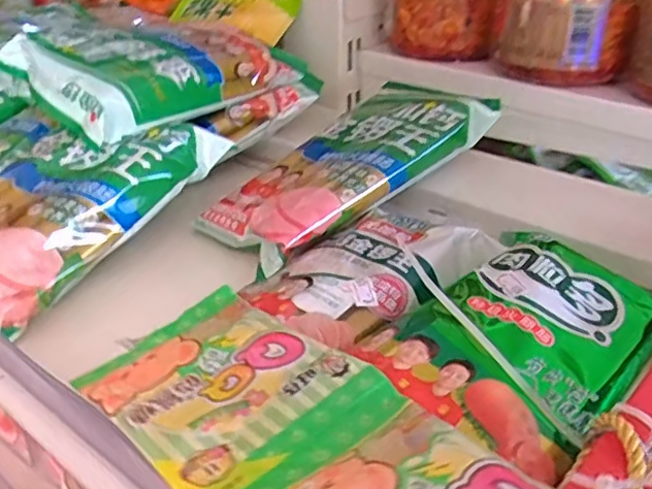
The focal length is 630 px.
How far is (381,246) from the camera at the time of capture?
36.0 cm

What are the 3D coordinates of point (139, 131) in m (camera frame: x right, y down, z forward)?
(-0.127, -0.077, 0.425)

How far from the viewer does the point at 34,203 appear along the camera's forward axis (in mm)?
375

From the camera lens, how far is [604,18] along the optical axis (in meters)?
0.45

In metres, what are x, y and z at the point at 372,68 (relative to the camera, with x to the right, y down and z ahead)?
(0.044, -0.165, 0.588)

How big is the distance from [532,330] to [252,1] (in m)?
0.46

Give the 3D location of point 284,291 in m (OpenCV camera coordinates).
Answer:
(-0.022, 0.025, 0.329)

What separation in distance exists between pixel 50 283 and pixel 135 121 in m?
0.12

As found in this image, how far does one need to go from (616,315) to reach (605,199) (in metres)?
0.14

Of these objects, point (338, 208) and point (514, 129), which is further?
point (514, 129)

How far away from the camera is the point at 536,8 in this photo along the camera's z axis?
461 mm

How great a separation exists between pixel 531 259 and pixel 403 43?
291mm

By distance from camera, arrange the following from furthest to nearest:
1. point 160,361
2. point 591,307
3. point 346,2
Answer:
point 346,2 > point 591,307 > point 160,361

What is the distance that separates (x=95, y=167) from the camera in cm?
40.5

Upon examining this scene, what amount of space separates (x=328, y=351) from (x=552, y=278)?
0.13m

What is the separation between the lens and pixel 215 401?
25.2cm

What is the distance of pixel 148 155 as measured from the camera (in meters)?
0.41

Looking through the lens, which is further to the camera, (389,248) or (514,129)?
(514,129)

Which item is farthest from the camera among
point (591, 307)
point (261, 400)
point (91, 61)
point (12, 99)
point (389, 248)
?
point (12, 99)

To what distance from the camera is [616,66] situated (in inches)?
18.35

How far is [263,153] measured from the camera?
0.55 m

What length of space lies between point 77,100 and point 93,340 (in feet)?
0.52

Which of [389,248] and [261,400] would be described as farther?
[389,248]
